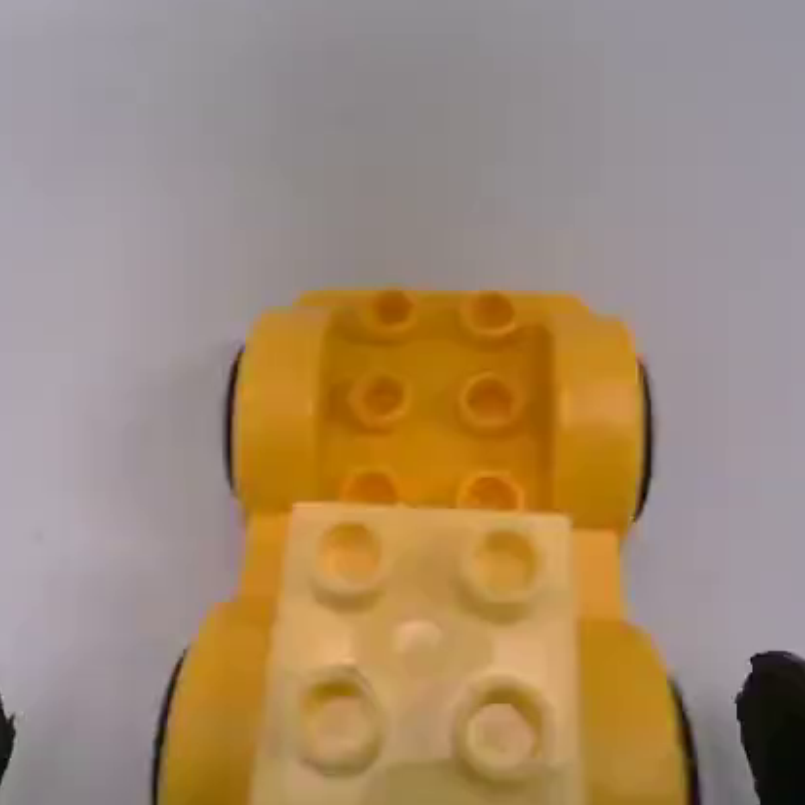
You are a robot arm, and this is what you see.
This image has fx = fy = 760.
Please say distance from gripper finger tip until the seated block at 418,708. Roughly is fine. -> roughly 2 cm
